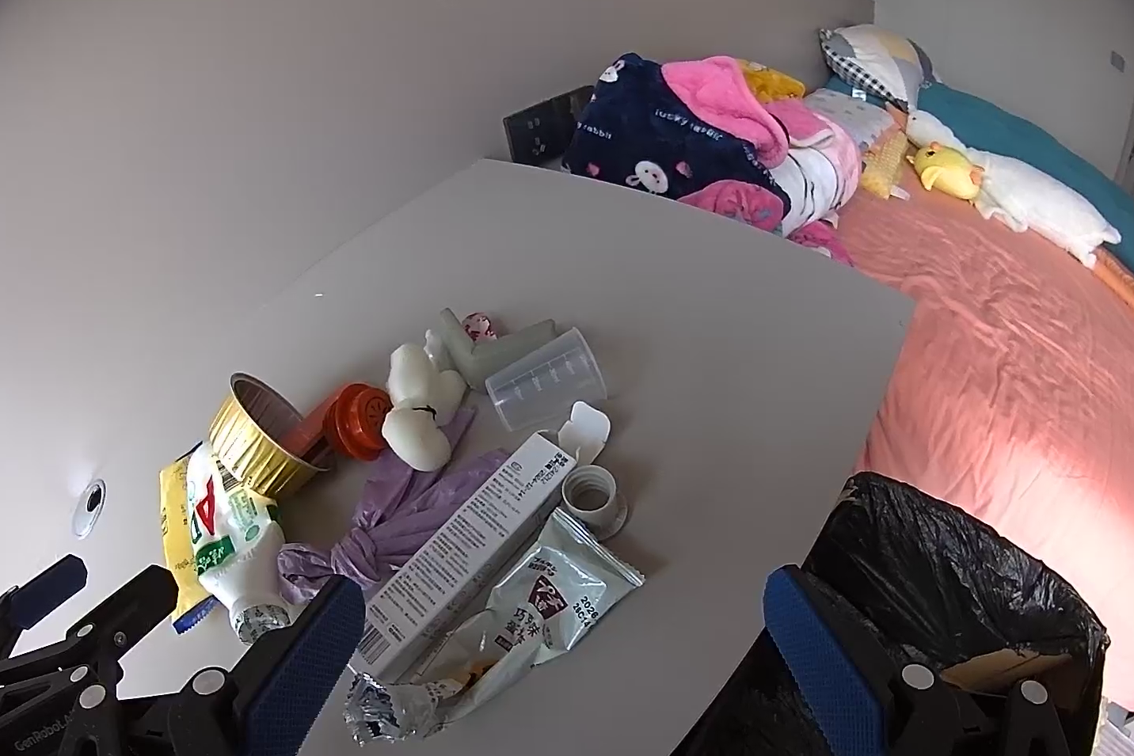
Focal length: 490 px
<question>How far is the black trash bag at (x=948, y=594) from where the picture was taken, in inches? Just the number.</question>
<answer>11.6</answer>
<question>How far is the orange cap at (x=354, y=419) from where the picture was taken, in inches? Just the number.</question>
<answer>9.6</answer>
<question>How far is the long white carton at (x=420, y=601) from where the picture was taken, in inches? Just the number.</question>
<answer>7.6</answer>
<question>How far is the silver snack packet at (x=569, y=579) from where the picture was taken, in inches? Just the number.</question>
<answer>8.0</answer>
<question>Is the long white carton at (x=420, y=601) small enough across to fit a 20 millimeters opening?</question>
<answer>No.</answer>
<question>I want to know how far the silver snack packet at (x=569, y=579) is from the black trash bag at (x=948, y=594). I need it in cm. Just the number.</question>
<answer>33.6</answer>
